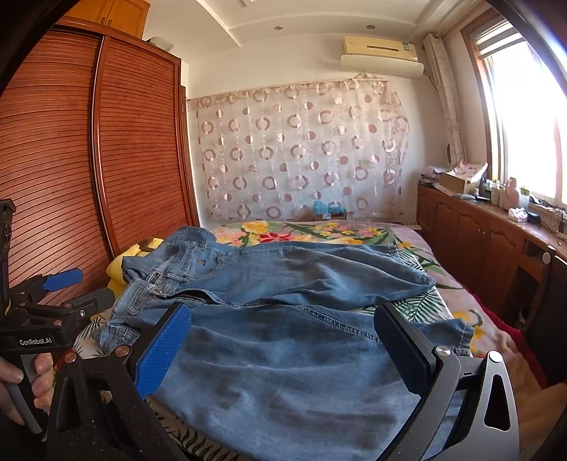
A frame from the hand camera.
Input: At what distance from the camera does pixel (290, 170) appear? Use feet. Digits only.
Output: 6.9
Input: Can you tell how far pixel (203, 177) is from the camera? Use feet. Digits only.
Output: 7.5
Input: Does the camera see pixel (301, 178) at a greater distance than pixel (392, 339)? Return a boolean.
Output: True
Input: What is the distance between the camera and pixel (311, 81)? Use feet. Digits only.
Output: 5.8
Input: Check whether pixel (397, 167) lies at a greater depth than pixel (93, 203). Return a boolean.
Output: True
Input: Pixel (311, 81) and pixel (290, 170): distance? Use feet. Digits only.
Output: 3.2
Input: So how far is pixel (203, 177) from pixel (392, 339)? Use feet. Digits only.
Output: 8.3
